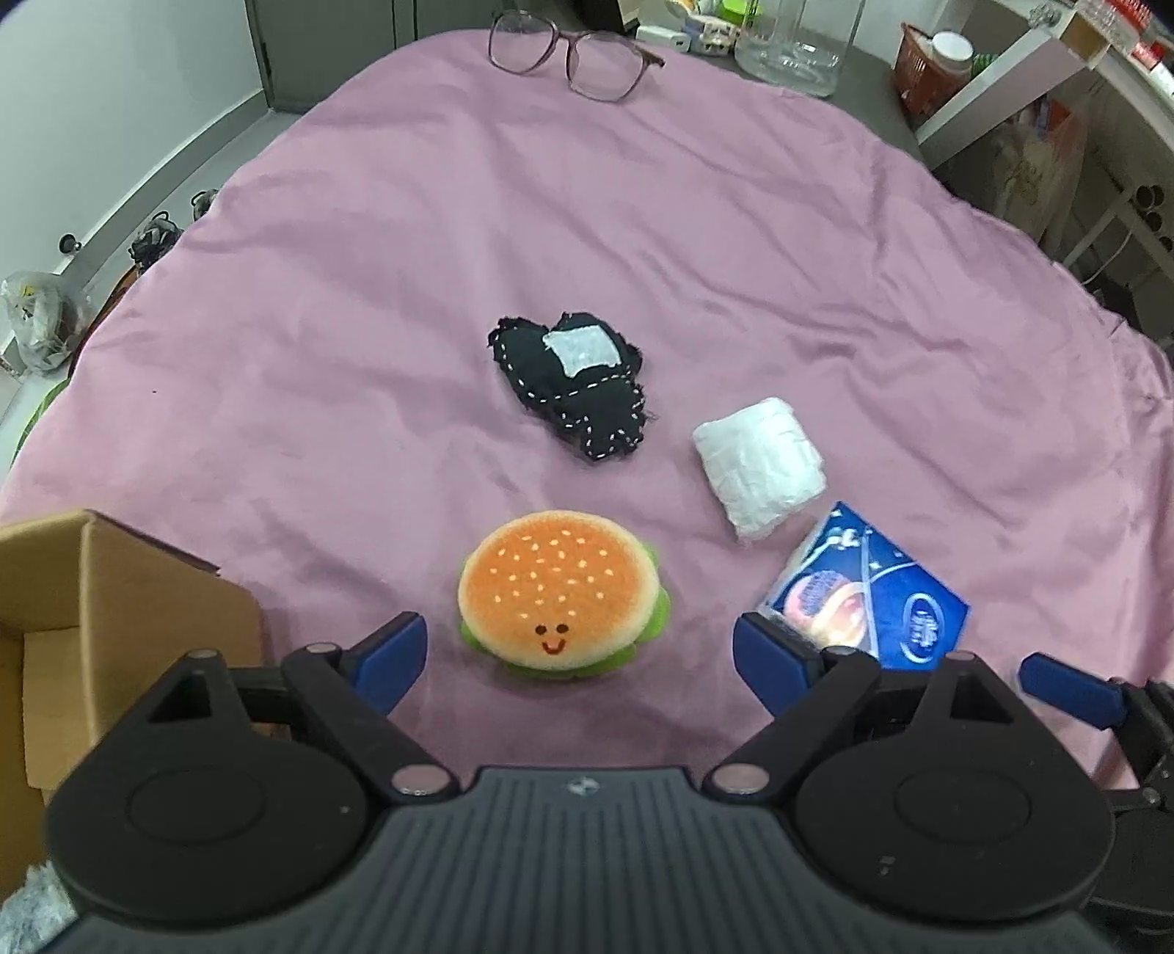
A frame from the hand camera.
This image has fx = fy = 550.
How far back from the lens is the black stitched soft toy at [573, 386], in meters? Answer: That's 0.196 meters.
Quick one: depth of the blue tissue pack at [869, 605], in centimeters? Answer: Around 16.6 centimeters.
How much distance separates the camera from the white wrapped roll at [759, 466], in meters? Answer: Somewhere near 0.181 meters.
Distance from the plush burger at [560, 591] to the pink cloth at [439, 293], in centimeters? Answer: 14.9 centimeters or so.
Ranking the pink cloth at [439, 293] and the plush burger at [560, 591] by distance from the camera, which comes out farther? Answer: The pink cloth is farther.
